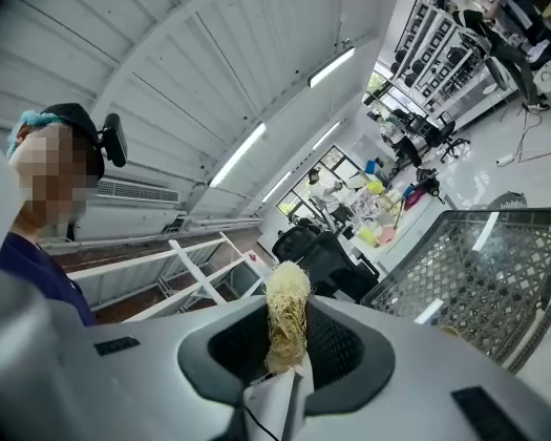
Q1. Compute the depth of the scrubber at (287, 314) in camera coordinates. Use meters. Return JSON.
A1. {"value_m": 0.09}

Q2. Compute the depth of the spot at (223, 82) in camera coordinates. Use meters. Return JSON.
A2. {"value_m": 1.42}

Q3. Compute the depth of the spot at (315, 91) in camera coordinates. Use meters. Return JSON.
A3. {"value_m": 2.58}

Q4. Compute the depth of the spot at (188, 231) in camera coordinates. Use meters. Return JSON.
A4. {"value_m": 2.55}

Q5. Compute the depth of the spot at (404, 194) in camera coordinates. Use meters. Return JSON.
A5. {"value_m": 0.67}

Q6. Compute the depth of the spot at (302, 127) in camera coordinates. Use meters. Return JSON.
A6. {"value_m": 3.50}

Q7. How far into the scene is the spot at (245, 76), counting from the camera, in meters? Return JSON.
A7. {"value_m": 1.53}

Q8. Estimate the true distance between the spot at (404, 194) and the scrubber at (287, 314). Use meters. Return JSON.
A8. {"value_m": 0.90}

